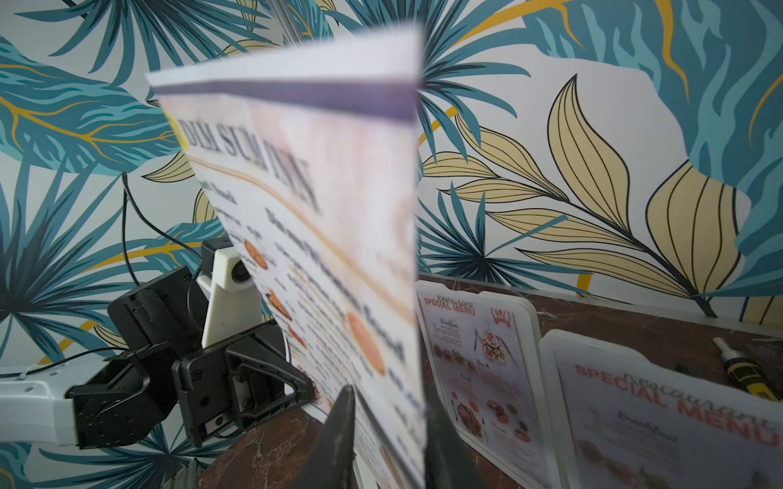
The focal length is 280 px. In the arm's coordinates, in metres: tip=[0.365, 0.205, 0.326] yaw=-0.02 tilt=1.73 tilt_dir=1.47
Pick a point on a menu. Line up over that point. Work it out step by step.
Menu: pixel (295, 126)
Where the gripper would land: (386, 397)
Error right in the image ~ 0.018 m, after correcting for the viewing angle (in raw pixels, the point is left of the landing spot)
Error up in the image ~ -0.020 m, after correcting for the viewing angle (in raw pixels, the point is above the landing spot)
Image right, in the arm's axes = (cos(yaw), sin(yaw)) = (cos(-0.02), sin(-0.02)) = (1.000, -0.020)
Image up, in the arm's axes = (-sin(yaw), cos(yaw)) = (0.020, 1.000)
Move = error right * image right + error up * image up = 0.018 * (1.000, -0.020) + (-0.020) * (0.020, 1.000) = (0.018, -0.020) m
Goal = tip + move = (0.365, 0.205) + (0.018, -0.020) = (0.383, 0.185) m
Length of the move = sqrt(0.018**2 + (-0.020)**2) = 0.027 m
Already lined up (within 0.02 m)? 0.027 >= 0.02, so no
